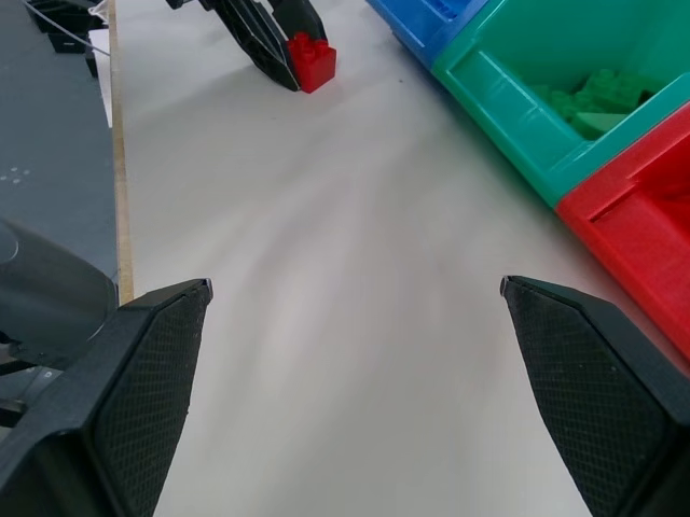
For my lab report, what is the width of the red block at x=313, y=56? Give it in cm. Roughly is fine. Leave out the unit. 3
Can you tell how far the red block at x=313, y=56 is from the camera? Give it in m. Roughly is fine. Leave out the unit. 0.27
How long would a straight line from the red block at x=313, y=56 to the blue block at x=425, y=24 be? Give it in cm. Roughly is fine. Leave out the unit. 8
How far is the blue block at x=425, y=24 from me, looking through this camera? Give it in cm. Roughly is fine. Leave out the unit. 27
